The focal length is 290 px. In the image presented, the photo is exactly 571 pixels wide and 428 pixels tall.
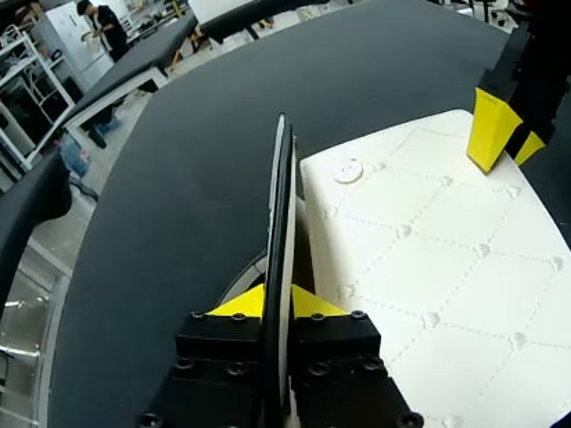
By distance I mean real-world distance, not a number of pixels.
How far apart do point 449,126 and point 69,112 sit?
1815 mm

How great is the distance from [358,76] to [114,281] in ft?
1.283

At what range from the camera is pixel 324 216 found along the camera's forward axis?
17.1 centimetres

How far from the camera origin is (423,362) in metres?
0.102

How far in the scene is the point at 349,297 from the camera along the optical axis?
0.138 m

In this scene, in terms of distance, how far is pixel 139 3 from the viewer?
4100 millimetres

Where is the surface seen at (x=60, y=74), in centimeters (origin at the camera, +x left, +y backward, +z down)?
(344.4, -310.5, -203.5)

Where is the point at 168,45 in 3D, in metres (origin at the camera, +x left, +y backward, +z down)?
(0.610, -1.254, -0.867)

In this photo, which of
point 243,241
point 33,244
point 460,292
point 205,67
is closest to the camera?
point 460,292

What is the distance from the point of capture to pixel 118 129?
2945 mm

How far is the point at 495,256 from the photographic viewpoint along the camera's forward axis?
115 mm

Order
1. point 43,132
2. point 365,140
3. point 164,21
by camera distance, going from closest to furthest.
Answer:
point 365,140 → point 43,132 → point 164,21

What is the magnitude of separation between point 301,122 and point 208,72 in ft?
1.286

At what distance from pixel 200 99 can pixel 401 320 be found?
51.0 cm

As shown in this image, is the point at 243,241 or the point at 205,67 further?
the point at 205,67

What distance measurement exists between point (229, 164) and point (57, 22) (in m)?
5.380

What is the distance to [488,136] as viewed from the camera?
130 millimetres

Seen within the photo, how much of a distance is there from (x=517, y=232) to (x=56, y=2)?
6.902 metres

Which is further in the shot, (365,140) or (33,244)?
(33,244)

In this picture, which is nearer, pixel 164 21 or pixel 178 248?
pixel 178 248

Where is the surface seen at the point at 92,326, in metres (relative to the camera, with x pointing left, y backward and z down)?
(0.203, -0.248, 0.126)

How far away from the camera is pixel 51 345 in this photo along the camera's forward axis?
42.71 inches

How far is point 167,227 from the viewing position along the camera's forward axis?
0.301m
